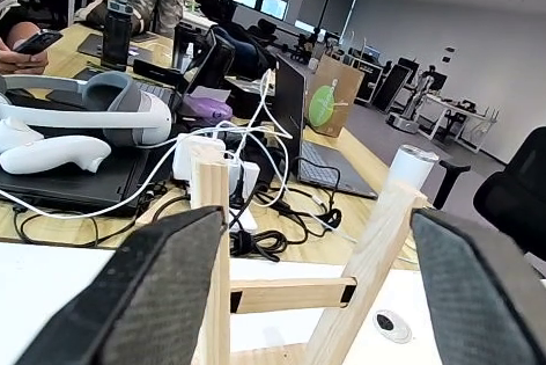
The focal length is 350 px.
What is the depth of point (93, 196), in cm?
48.6
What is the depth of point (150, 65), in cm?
118.5
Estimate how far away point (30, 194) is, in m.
0.46
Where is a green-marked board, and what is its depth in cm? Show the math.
Pixel: (323, 106)
Opposite edges: (315, 130), (343, 65)
Span in the image = sqrt((343 - 315)^2 + (130 - 65)^2) = 71 px
True span ≈ 25.6 cm
Distance = focal length * true span / span in the image = 350 * 25.6 / 71 = 126.2 cm
